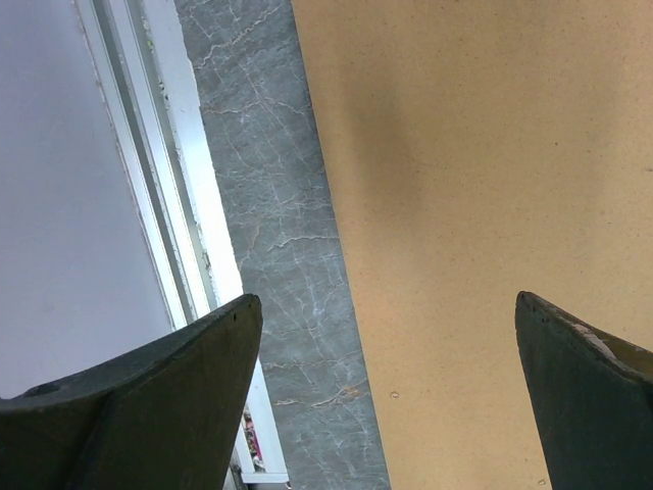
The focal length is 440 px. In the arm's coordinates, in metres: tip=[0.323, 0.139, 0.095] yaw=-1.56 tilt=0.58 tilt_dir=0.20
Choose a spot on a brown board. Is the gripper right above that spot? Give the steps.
Brown board: at (569, 142)
Going straight down, the gripper lands at: (405, 234)
Gap right in the picture ~ 0.076 m
Gap up in the picture ~ 0.047 m
Picture right, in the arm's axes = (cos(yaw), sin(yaw)) = (cos(-1.56), sin(-1.56)) = (0.011, -1.000)
Picture up, in the arm's axes = (-sin(yaw), cos(yaw)) = (1.000, 0.011)
Move = gap right * picture right + gap up * picture up = 0.076 * (0.011, -1.000) + 0.047 * (1.000, 0.011) = (0.048, -0.075) m
Target = tip + move = (0.323, 0.139) + (0.048, -0.075) = (0.371, 0.064) m
Distance to move = sqrt(0.048**2 + (-0.075)**2) = 0.089 m
Lined up (within 0.02 m)? 0.089 >= 0.02, so no
